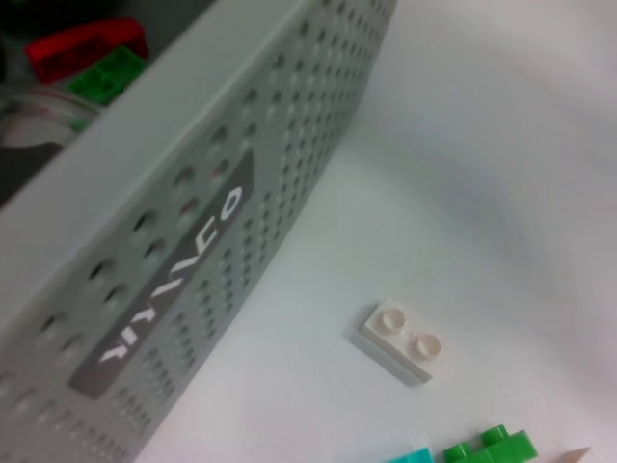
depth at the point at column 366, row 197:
10.0 inches
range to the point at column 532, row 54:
12.1 inches
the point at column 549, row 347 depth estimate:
9.1 inches
